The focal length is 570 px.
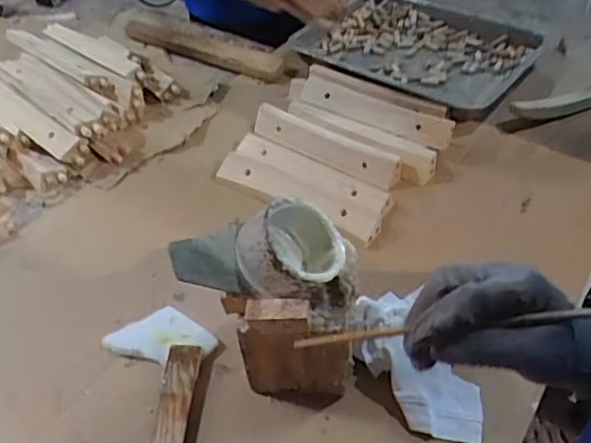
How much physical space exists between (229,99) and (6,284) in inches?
17.97

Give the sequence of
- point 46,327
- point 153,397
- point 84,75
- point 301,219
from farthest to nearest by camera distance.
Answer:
point 84,75 → point 46,327 → point 153,397 → point 301,219

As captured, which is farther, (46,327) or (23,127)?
(23,127)

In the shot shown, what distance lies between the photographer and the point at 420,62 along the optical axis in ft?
3.338

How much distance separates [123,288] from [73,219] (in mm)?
147

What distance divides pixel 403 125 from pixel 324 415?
0.448m

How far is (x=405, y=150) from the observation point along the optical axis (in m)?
0.809

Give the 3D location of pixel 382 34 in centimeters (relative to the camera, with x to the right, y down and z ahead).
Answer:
(16.4, -35.2, 108.4)

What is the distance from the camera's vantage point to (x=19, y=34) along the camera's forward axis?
104.1 cm

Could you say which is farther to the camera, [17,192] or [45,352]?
[17,192]

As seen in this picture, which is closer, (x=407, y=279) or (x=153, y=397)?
(x=153, y=397)

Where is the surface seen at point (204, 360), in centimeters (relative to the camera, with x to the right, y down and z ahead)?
(-9.7, 14.9, 61.6)

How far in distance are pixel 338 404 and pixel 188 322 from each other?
196 mm

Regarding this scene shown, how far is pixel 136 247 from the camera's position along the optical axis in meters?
0.750

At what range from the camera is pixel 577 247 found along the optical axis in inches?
30.14

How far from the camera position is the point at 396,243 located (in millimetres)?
728

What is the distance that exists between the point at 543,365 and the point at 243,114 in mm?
692

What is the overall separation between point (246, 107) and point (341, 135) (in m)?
0.193

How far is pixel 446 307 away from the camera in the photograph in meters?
0.325

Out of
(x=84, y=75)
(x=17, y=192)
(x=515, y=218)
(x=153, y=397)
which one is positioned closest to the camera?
(x=153, y=397)

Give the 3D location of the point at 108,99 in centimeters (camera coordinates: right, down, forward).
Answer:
(-30.9, -20.1, 94.8)

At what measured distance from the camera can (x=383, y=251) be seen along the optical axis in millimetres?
719

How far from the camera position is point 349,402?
1.899ft
